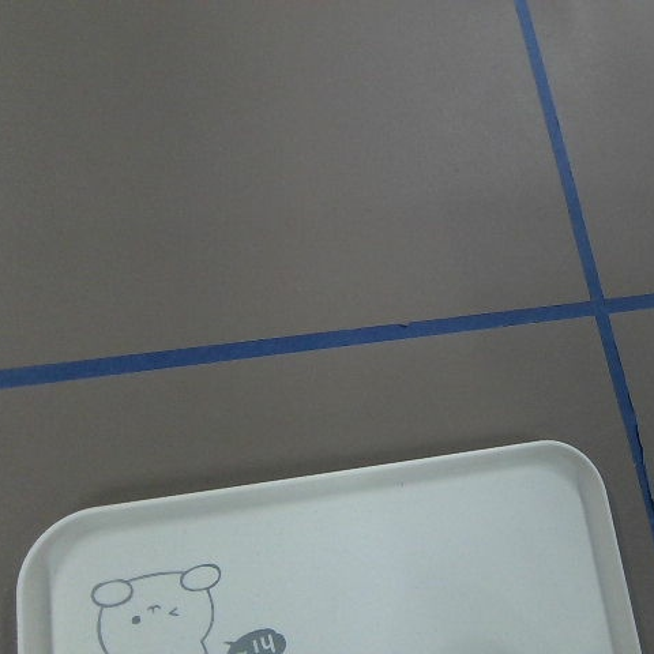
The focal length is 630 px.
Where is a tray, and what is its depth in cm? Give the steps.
Pixel: (476, 552)
Edge pixels: (32, 547), (616, 547)
Span in pixels = 616 - 32 = 584 px
Physical span ≈ 30.9 cm
Depth = focal length * physical span / span in pixels = 630 * 30.9 / 584 = 33.3 cm
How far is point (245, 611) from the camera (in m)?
0.321
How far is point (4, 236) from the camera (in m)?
0.342
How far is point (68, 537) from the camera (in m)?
0.308
